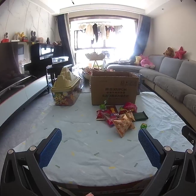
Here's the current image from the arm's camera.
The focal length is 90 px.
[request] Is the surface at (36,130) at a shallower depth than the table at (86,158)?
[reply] no
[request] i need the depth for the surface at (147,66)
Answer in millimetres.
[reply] 2108 mm
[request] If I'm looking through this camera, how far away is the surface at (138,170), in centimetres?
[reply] 16.6 cm
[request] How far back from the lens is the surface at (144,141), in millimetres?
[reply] 82 mm
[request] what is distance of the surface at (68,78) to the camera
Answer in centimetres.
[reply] 48.6 cm
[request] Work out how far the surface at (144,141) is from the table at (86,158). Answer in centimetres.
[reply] 19.5 cm
